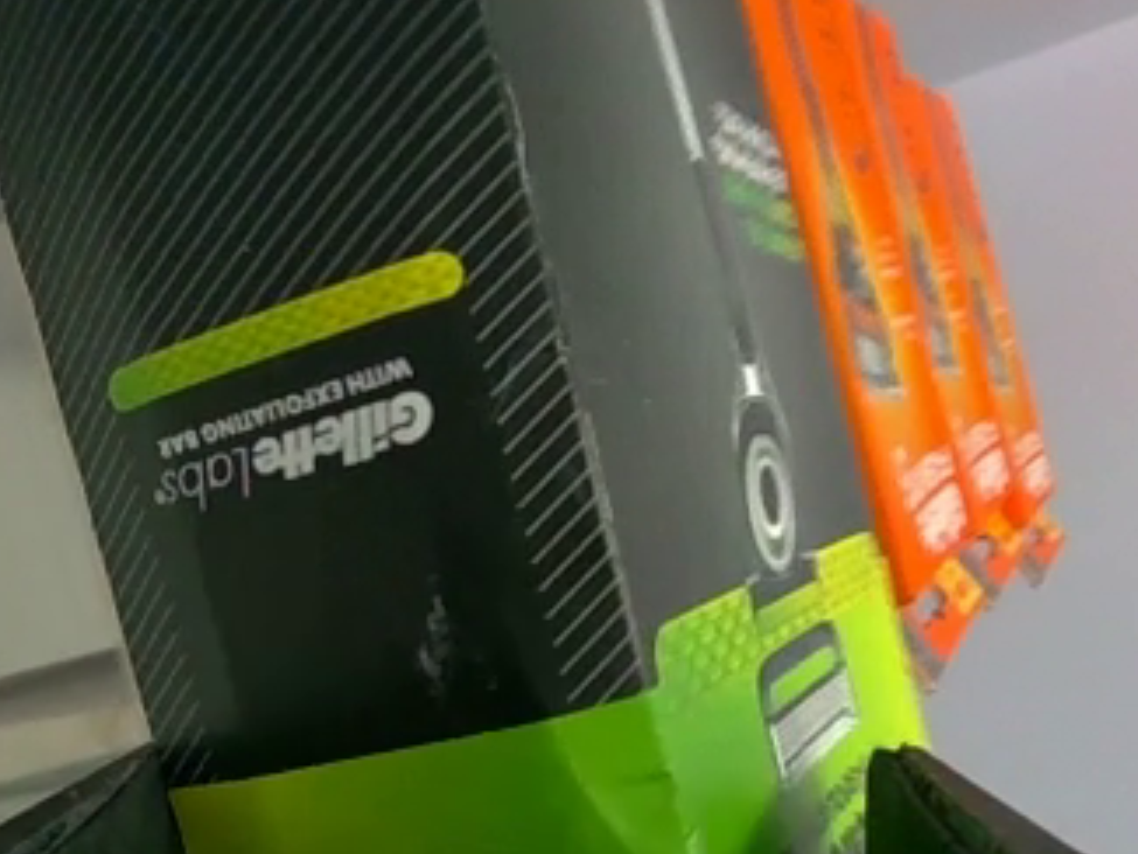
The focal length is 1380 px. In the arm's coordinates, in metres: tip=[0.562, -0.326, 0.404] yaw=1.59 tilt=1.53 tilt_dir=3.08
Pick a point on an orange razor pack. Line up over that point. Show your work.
Orange razor pack: pixel (901, 449)
Where the gripper would land: (541, 765)
Gap right in the image ≈ 0.174 m
Gap up in the image ≈ 0.175 m
Image right, in the arm's axes = (cos(yaw), sin(yaw)) = (cos(1.59), sin(1.59)) = (-0.019, 1.000)
Image up, in the arm's axes = (-sin(yaw), cos(yaw)) = (-1.000, -0.019)
Move = gap right * image right + gap up * image up = 0.174 * (-0.019, 1.000) + 0.175 * (-1.000, -0.019) = (-0.178, 0.171) m
Goal = tip + move = (0.562, -0.326) + (-0.178, 0.171) = (0.384, -0.155) m
Distance to move = sqrt((-0.178)^2 + 0.171^2) = 0.247 m
Lined up before the move (within 0.02 m)? 0.247 >= 0.02, so no
